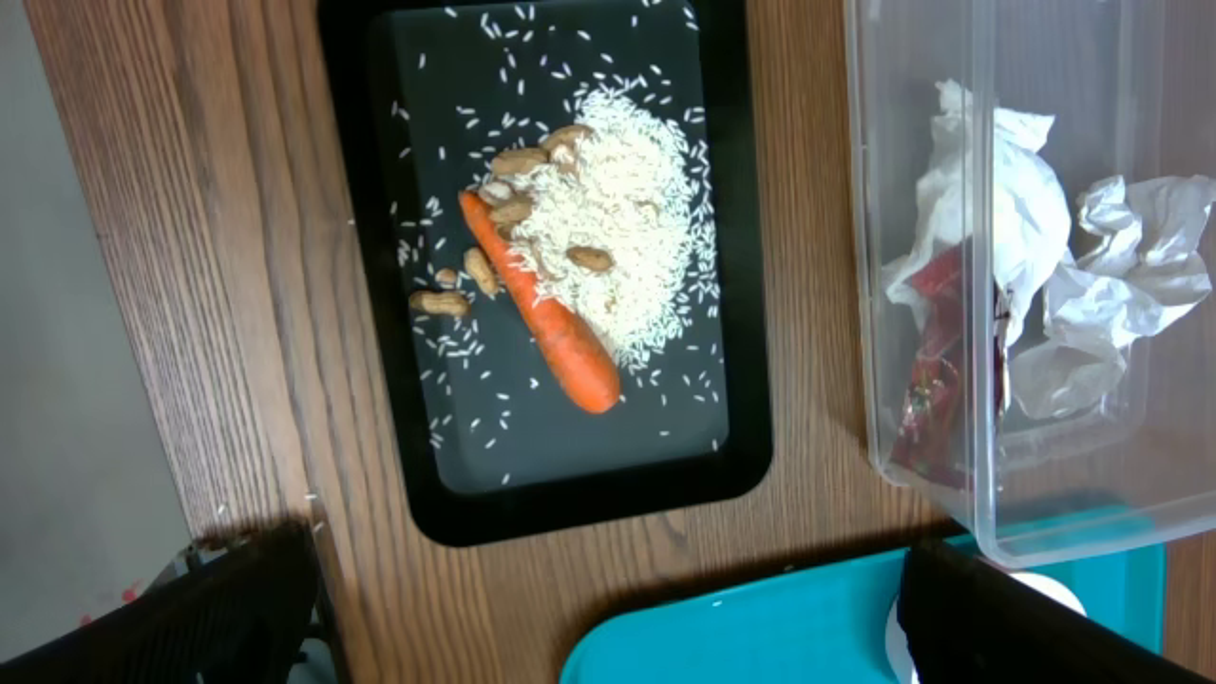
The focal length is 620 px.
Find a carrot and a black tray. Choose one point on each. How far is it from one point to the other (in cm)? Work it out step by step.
Carrot: at (542, 325), depth ~ 30.4 cm
Black tray: at (740, 380), depth ~ 35.0 cm
Offset across the image ~ 11.1 cm
Depth offset = 35.0 - 30.4 = 4.6 cm
Distance = sqrt(offset across the image**2 + depth offset**2) = sqrt(11.1**2 + 4.6**2) = 12.0 cm
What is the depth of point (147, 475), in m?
0.306
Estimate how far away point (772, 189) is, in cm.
33.5
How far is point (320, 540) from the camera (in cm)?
32.9
